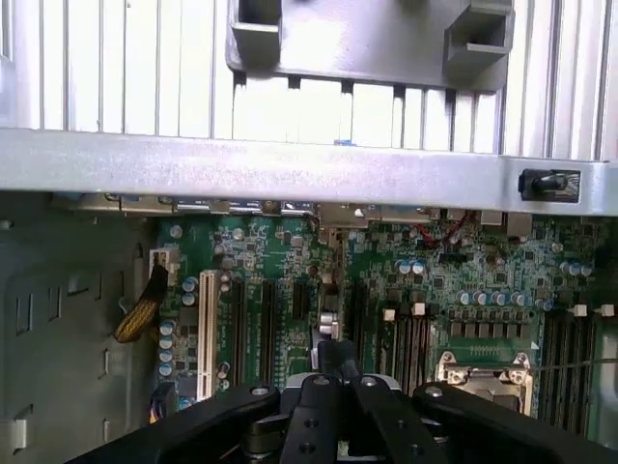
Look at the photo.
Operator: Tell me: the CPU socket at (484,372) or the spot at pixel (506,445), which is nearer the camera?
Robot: The spot at pixel (506,445)
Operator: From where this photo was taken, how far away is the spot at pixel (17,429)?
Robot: 13.5 centimetres
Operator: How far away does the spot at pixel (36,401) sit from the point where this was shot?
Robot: 14.5 centimetres
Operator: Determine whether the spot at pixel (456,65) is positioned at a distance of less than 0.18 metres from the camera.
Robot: No
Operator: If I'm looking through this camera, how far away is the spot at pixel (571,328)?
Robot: 27.4 centimetres
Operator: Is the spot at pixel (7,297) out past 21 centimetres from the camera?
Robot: No
